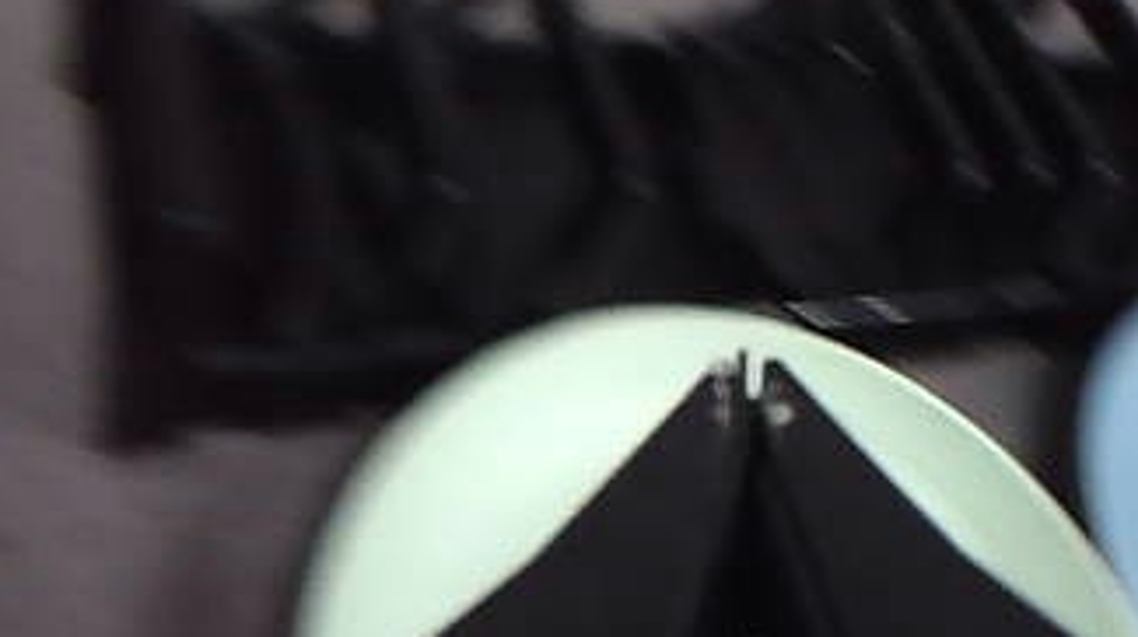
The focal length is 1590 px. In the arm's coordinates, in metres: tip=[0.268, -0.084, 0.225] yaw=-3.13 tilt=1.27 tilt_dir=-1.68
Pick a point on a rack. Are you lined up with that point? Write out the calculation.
Rack: pixel (723, 131)
Going straight down, the gripper lands: below the picture
Offset right in the picture ≈ 0.066 m
Offset up in the picture ≈ 0.269 m
Picture right, in the arm's axes = (cos(yaw), sin(yaw)) = (cos(-3.13), sin(-3.13)) = (-1.000, -0.012)
Picture up, in the arm's axes = (-sin(yaw), cos(yaw)) = (0.012, -1.000)
Move = offset right × picture right + offset up × picture up = 0.066 × (-1.000, -0.012) + 0.269 × (0.012, -1.000) = (-0.063, -0.270) m
Target = tip + move = (0.268, -0.084) + (-0.063, -0.270) = (0.205, -0.354) m
Distance to move = √((-0.063)² + (-0.270)²) = 0.277 m
Lined up (within 0.02 m)? 0.277 ≥ 0.02, so no
